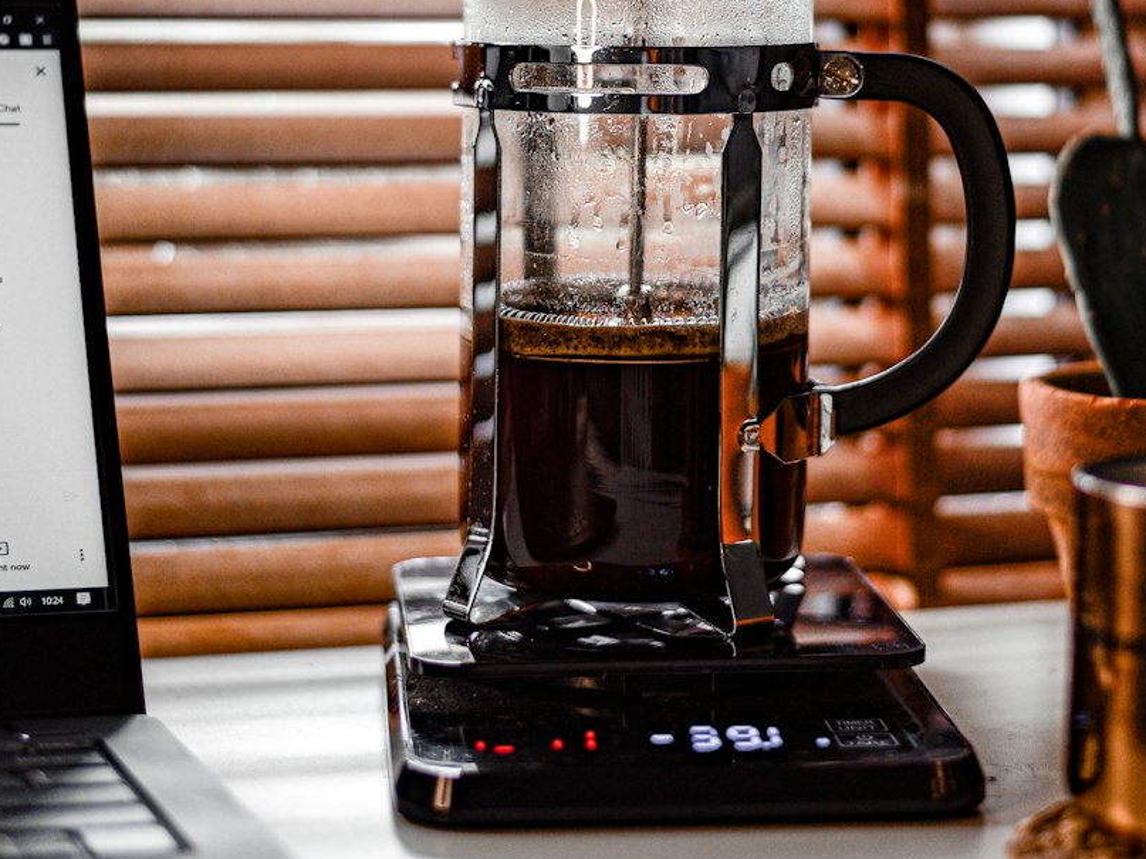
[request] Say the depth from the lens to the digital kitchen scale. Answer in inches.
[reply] 32.0 inches
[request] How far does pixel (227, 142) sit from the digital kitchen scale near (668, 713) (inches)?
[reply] 10.6 inches
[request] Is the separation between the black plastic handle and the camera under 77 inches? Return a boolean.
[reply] true
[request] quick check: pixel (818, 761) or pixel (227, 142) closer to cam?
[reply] pixel (818, 761)
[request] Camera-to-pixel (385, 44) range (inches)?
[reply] 39.4 inches
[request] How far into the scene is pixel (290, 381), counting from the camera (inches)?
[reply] 38.6 inches
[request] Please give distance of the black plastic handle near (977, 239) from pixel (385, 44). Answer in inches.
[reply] 9.3 inches
